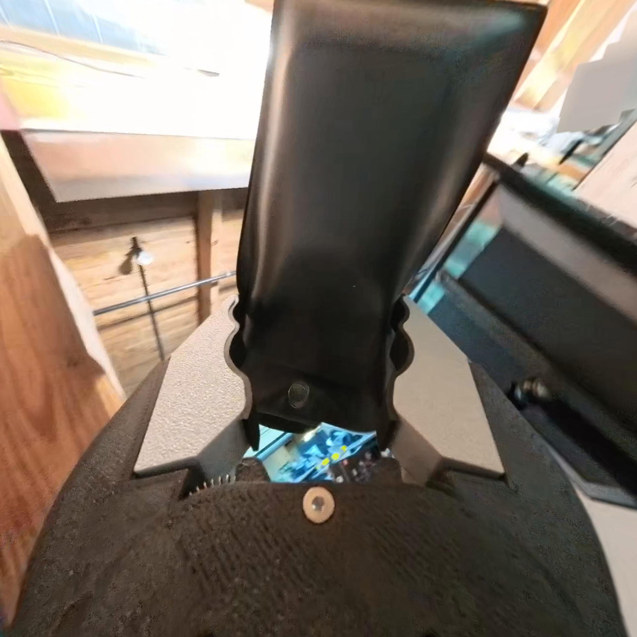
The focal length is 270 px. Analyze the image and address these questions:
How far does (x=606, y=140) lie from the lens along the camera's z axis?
4.192m

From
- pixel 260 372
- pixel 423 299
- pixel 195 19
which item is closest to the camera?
pixel 260 372

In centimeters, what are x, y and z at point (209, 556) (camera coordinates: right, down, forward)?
(-1.8, 3.9, 4.3)

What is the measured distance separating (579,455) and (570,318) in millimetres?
181

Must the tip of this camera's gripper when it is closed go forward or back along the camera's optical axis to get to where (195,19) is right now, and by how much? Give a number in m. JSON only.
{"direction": "forward", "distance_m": 0.977}

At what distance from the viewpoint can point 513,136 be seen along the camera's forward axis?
425.1 centimetres

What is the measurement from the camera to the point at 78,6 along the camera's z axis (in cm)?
91.7

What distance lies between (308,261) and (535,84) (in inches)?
267.83

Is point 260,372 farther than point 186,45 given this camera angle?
No

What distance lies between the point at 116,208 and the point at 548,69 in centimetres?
654.9

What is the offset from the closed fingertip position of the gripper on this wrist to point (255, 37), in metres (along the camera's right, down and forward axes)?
(-0.312, -1.389, 1.181)

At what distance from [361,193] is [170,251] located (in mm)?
3060

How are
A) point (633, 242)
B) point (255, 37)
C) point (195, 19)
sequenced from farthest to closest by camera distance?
point (255, 37), point (195, 19), point (633, 242)

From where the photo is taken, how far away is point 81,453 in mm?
397

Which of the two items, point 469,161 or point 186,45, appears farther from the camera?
point 186,45

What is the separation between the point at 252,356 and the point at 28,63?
1.750m

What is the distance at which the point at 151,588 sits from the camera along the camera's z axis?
0.040 m

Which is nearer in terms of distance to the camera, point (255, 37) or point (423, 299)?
point (423, 299)

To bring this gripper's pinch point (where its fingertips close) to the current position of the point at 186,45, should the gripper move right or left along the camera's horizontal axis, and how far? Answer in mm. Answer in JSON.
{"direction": "left", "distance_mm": 581}

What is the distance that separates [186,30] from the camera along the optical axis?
1.137 m

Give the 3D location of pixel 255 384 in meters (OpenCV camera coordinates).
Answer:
(-0.031, 0.032, 0.130)

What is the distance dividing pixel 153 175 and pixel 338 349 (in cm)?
150.2

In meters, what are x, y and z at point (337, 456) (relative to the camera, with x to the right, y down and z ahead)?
(0.309, 2.228, 4.329)

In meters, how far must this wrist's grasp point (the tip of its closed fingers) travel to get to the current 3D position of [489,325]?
0.226

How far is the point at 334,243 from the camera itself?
0.338 ft

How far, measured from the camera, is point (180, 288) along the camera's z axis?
2.541 meters

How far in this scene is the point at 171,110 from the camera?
142.9 cm
